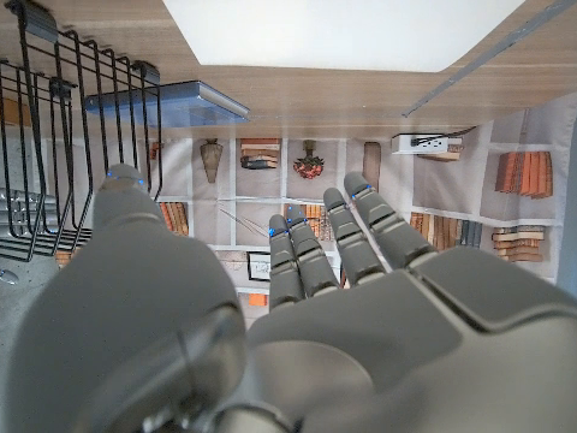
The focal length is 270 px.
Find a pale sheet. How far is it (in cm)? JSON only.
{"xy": [343, 30], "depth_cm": 25.9}
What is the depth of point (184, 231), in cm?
93.5
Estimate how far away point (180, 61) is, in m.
0.336
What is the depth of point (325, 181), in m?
0.864
